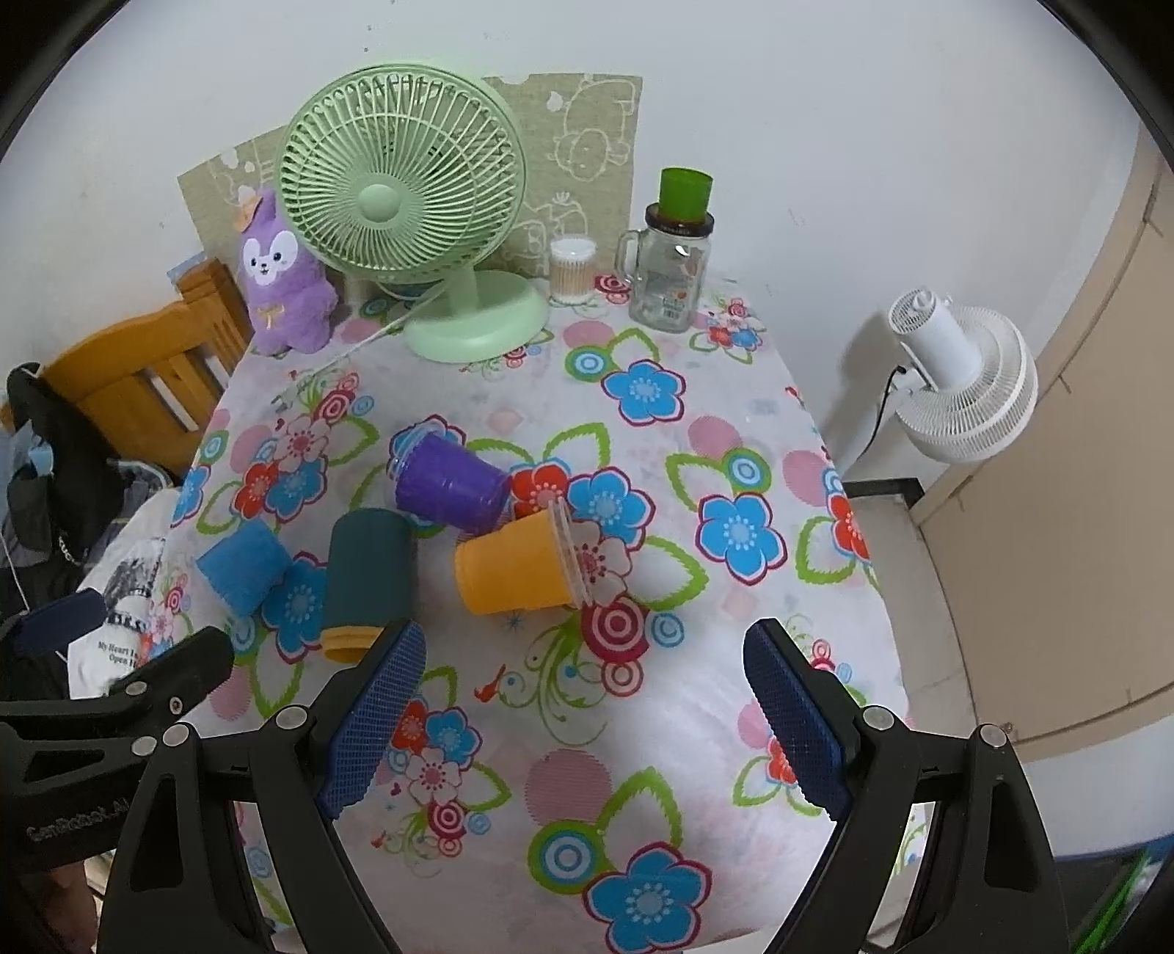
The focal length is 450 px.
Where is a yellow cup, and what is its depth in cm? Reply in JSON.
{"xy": [523, 564], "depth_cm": 28.0}
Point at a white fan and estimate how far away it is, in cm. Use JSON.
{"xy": [960, 415], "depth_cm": 49.5}
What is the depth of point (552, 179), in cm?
44.2
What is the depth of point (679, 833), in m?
0.240
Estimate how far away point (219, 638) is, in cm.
10.4
